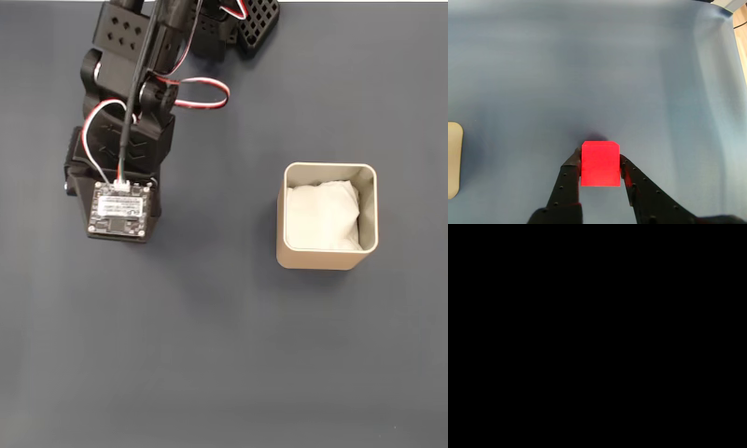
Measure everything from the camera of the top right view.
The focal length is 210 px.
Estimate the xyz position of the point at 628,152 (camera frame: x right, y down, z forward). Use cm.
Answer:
(3.2, 4.2, 18.9)

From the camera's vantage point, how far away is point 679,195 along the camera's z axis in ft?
0.594

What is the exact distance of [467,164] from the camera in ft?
0.527

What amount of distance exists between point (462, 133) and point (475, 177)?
0.042 meters

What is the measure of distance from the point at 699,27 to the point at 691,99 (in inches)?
4.14

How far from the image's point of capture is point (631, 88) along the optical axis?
0.679ft

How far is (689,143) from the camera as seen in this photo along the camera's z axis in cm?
20.0

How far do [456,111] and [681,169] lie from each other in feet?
0.746

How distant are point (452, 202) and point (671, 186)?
213mm

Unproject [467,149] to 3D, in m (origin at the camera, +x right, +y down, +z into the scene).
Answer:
(-0.115, 0.040, 0.164)

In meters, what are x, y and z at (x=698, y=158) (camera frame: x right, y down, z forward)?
(0.109, 0.055, 0.195)

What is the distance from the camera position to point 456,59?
0.612 feet

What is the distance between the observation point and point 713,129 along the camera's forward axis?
21.0 centimetres

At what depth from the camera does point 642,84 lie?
21.0cm

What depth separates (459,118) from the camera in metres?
0.170

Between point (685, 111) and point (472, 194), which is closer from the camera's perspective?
point (472, 194)

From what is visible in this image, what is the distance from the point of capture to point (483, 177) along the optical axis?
0.161m

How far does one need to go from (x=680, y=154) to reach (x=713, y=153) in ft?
0.148

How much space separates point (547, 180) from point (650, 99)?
0.125 meters

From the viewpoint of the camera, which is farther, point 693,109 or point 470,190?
point 693,109
